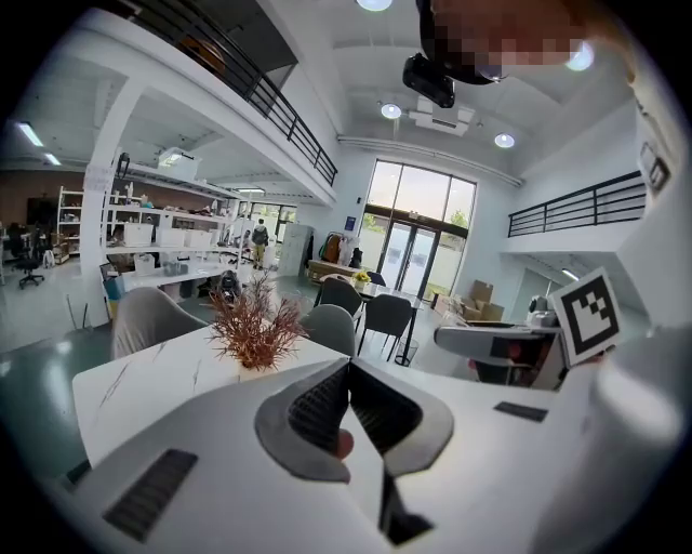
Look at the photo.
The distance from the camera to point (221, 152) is 2.36 m.
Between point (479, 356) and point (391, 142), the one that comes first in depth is point (479, 356).
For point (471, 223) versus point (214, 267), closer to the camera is point (214, 267).
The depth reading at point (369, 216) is 5.23 m.
